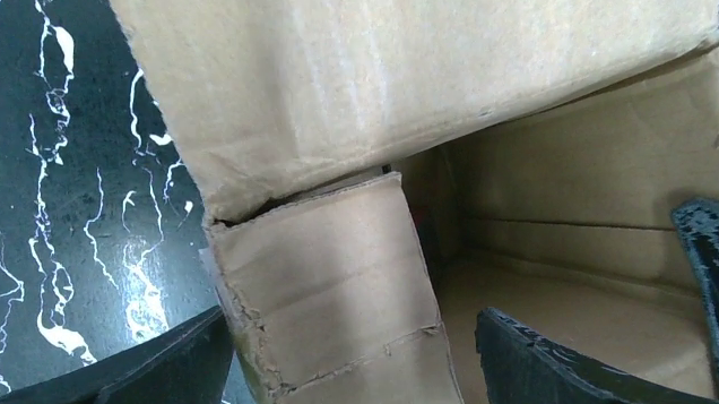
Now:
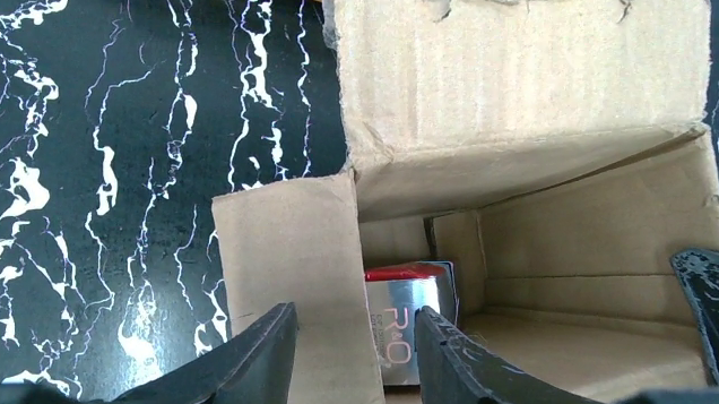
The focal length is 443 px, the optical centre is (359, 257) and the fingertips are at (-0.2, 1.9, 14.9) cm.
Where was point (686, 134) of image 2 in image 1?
[695, 49]
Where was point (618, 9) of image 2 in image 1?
out of view
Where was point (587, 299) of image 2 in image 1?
[573, 251]
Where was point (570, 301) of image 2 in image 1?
[554, 252]
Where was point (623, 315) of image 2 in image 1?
[613, 273]
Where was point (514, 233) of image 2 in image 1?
[487, 168]
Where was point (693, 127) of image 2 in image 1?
[705, 39]
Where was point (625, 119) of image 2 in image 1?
[607, 54]
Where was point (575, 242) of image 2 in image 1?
[557, 183]
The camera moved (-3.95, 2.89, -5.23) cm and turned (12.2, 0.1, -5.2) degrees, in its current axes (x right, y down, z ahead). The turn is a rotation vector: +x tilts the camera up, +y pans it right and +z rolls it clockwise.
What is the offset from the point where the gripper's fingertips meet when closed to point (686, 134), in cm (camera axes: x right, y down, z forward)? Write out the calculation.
In image 1: (695, 49)
Lens distortion: small
Without the rotation = (695, 49) rotated by (-12.2, -0.1, 5.2) degrees = (684, 183)
Disparity in y = 183 - 134 = 49 px
Pixels from centre = 183 - 257 = -74 px
Depth = (focal length · move down - pixels from centre · move ahead) / disparity = (443 · 2.89 - (-74) · (-5.23)) / 49 = (1280.27 - 387.02) / 49 = 893.25 / 49 = 18.2 cm
Right of the camera ≈ 13.7 cm
Down from the camera ≈ -5.2 cm
Offset = (right, down, depth) - fingertips = (13.7, -5.2, 18.2) - (-0.2, 1.9, 14.9) = (13.9, -7.1, 3.3) cm
Between the fingers? no
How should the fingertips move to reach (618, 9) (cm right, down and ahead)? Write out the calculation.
In image 1: out of view, so can't triangulate
Depth by eye ≈ 16.4 cm
Right of the camera ≈ 9.7 cm
Down from the camera ≈ -9.3 cm
Offset = (right, down, depth) - fingertips = (9.7, -9.3, 16.4) - (-0.2, 1.9, 14.9) = (9.9, -11.2, 1.5) cm
Between the fingers? no
